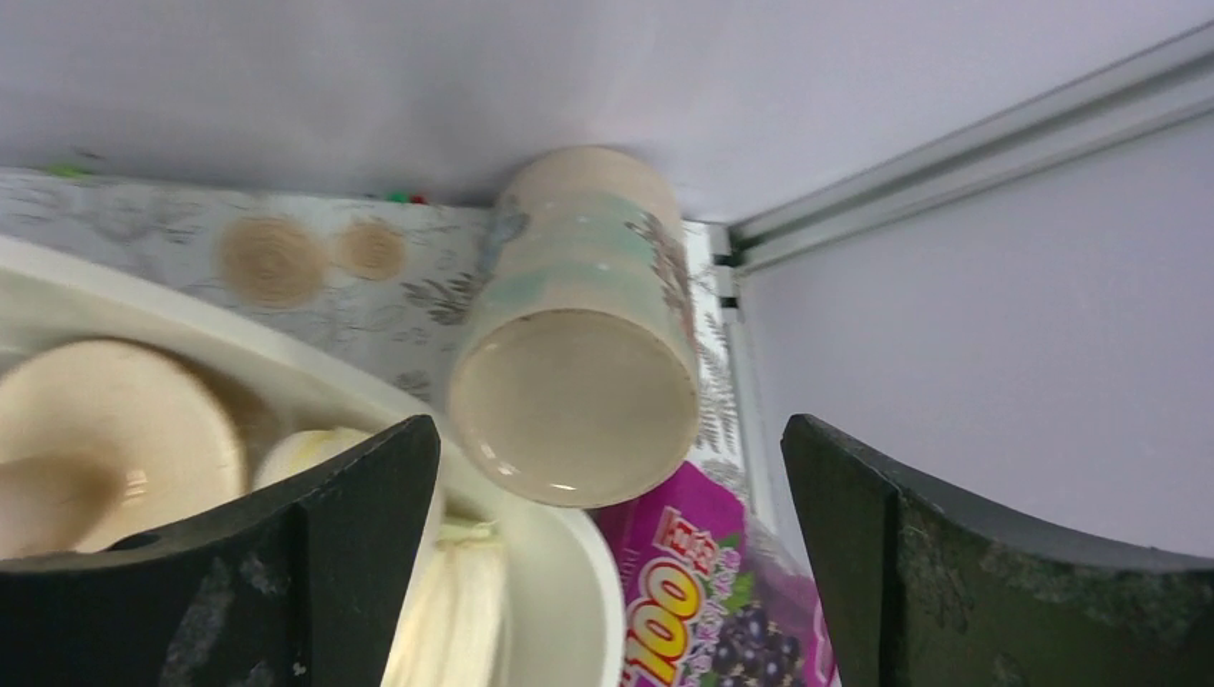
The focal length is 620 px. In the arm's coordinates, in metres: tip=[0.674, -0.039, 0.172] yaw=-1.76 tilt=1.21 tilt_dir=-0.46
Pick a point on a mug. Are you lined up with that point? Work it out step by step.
Mug: pixel (574, 379)
Going straight down, the gripper lands at: (530, 441)
Offset right in the image ≈ 0.004 m
Offset up in the image ≈ 0.016 m
Image right, in the arm's axes = (cos(yaw), sin(yaw)) = (cos(-1.76), sin(-1.76)) = (-0.188, -0.982)
Image up, in the arm's axes = (-sin(yaw), cos(yaw)) = (0.982, -0.188)
Move = offset right * image right + offset up * image up = 0.004 * (-0.188, -0.982) + 0.016 * (0.982, -0.188) = (0.015, -0.007) m
Goal = tip + move = (0.674, -0.039) + (0.015, -0.007) = (0.689, -0.046) m
Length of the move = sqrt(0.015^2 + (-0.007)^2) = 0.017 m
Lined up (within 0.02 m)? 0.017 < 0.02, so yes
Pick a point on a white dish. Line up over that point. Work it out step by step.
White dish: pixel (69, 301)
Going straight down, the gripper lands at: (530, 441)
Offset right in the image ≈ -0.117 m
Offset up in the image ≈ 0.035 m
Image right, in the arm's axes = (cos(yaw), sin(yaw)) = (cos(-1.76), sin(-1.76)) = (-0.188, -0.982)
Image up, in the arm's axes = (-sin(yaw), cos(yaw)) = (0.982, -0.188)
Move = offset right * image right + offset up * image up = -0.117 * (-0.188, -0.982) + 0.035 * (0.982, -0.188) = (0.056, 0.108) m
Goal = tip + move = (0.674, -0.039) + (0.056, 0.108) = (0.730, 0.069) m
Length of the move = sqrt(0.056^2 + 0.108^2) = 0.122 m
Lined up before moving (within 0.02 m)? 0.122 >= 0.02, so no
